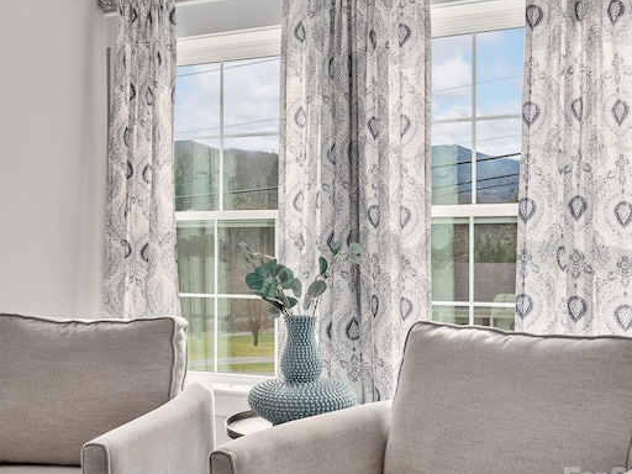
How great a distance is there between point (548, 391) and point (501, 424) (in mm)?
141

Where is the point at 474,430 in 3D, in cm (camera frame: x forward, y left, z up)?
(183, -40, -49)

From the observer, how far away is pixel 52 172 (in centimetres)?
310

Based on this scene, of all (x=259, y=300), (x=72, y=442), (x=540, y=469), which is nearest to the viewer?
(x=540, y=469)

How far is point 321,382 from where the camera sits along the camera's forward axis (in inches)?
95.2

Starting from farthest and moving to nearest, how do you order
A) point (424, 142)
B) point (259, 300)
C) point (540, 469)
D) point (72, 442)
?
point (259, 300) → point (424, 142) → point (72, 442) → point (540, 469)

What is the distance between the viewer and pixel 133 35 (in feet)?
10.7

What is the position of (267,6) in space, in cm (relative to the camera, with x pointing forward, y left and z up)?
(315, 22, 101)

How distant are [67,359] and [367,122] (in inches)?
55.7

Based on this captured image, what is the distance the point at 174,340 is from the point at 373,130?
113 cm

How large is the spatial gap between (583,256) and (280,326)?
124 cm

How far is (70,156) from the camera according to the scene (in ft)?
10.5

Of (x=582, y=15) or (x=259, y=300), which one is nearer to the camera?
(x=582, y=15)

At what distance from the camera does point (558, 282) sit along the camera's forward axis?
8.38 feet

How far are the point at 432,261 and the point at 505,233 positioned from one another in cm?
31

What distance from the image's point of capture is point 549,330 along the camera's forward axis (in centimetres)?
257

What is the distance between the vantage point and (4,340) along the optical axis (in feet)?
7.92

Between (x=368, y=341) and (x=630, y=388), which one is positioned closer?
(x=630, y=388)

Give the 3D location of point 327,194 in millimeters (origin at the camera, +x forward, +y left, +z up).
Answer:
(2875, -47, 171)

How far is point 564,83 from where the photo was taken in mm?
2559

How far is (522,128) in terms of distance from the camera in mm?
2629

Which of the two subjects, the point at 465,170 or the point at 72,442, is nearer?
the point at 72,442

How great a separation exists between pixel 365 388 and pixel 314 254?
0.57 meters
